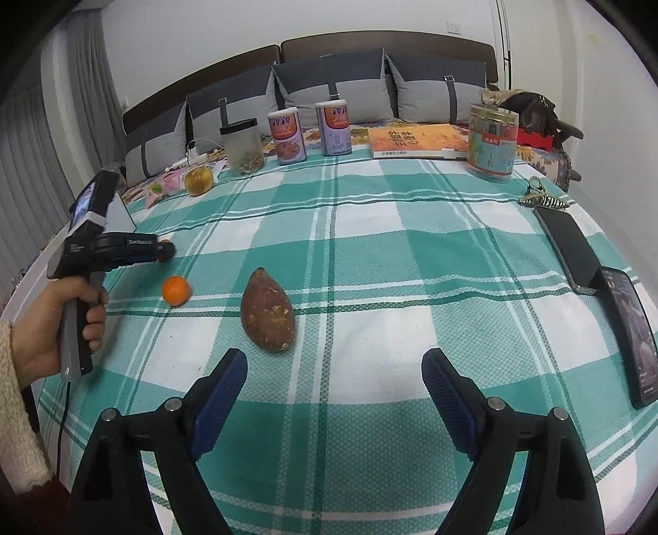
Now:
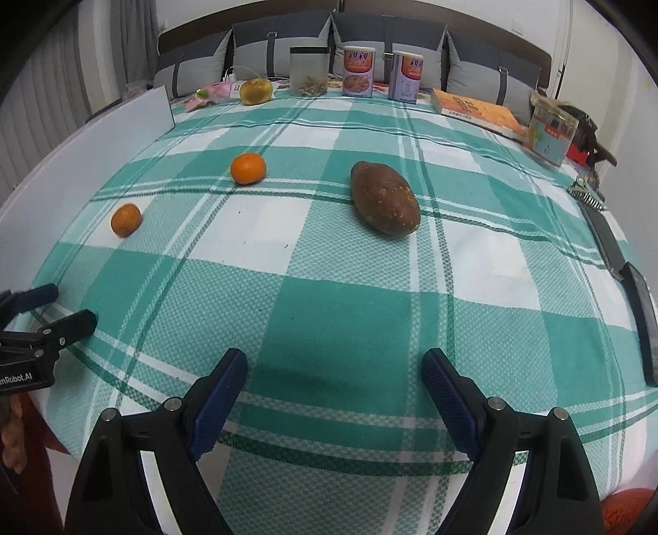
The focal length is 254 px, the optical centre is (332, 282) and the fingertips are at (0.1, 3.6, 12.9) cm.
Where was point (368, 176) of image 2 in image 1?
[245, 300]
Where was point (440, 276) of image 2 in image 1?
[316, 385]
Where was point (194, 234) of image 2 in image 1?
[143, 358]
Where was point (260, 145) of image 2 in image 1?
[192, 255]
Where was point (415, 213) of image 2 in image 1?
[282, 331]
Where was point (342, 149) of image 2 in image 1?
[258, 245]
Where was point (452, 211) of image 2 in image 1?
[350, 298]
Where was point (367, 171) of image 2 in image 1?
[248, 292]
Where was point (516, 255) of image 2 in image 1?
[423, 332]
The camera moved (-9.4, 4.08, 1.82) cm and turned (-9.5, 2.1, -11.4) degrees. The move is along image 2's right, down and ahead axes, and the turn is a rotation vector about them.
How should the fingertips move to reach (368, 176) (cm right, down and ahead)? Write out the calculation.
Match in image 1: (245, 300)
Lens distortion: small
With the camera's turn undone = (245, 300) rotated by (9.5, -2.1, 11.4) degrees = (236, 239)
Parallax in x = 236 - 368 = -132 px
Pixels from centre = 236 - 332 = -96 px
Depth = (focal length * move right - pixels from centre * move ahead) / parallax = (254 * (-9.4) - (-96) * 1.82) / (-132) = (-2387.6 - (-174.72)) / (-132) = -2212.88 / (-132) = 16.8 cm
Right of the camera: about 2.5 cm
Down from the camera: about -7.5 cm
From the fingertips = (right, down, depth) - fingertips = (2.5, -7.5, 16.8) - (0.1, 3.6, 12.9) = (2.4, -11.1, 3.9) cm
Would closing now pinch that exact spot? no
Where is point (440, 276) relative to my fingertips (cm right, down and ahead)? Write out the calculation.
Match in image 1: (316, 385)
Lens distortion: small
With the camera's turn undone = (316, 385) rotated by (9.5, -2.1, 11.4) degrees = (293, 333)
Parallax in x = 293 - 440 = -147 px
Pixels from centre = 293 - 332 = -39 px
Depth = (focal length * move right - pixels from centre * move ahead) / parallax = (254 * (-9.4) - (-39) * 1.82) / (-147) = (-2387.6 - (-70.98)) / (-147) = -2316.62 / (-147) = 15.8 cm
Right of the camera: about 7.1 cm
Down from the camera: about -0.4 cm
From the fingertips = (right, down, depth) - fingertips = (7.1, -0.4, 15.8) - (0.1, 3.6, 12.9) = (7.0, -4.0, 2.9) cm
Would closing now pinch that exact spot? no
